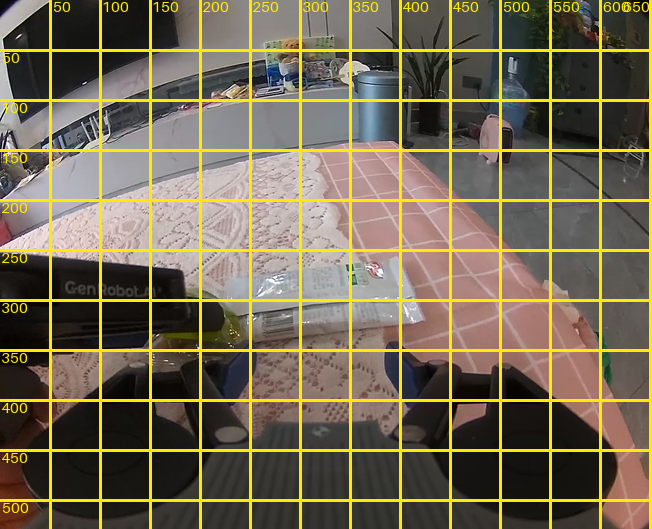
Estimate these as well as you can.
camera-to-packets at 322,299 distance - 0.20 m
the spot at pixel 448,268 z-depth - 0.22 m
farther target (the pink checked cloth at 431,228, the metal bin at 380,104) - the metal bin
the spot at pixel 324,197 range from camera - 0.31 m
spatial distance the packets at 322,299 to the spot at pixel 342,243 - 0.07 m
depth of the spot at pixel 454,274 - 0.22 m
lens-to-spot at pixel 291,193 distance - 0.32 m
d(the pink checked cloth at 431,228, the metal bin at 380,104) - 1.22 m
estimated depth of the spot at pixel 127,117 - 1.33 m
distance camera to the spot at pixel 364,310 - 0.19 m
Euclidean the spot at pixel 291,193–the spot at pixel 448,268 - 0.18 m
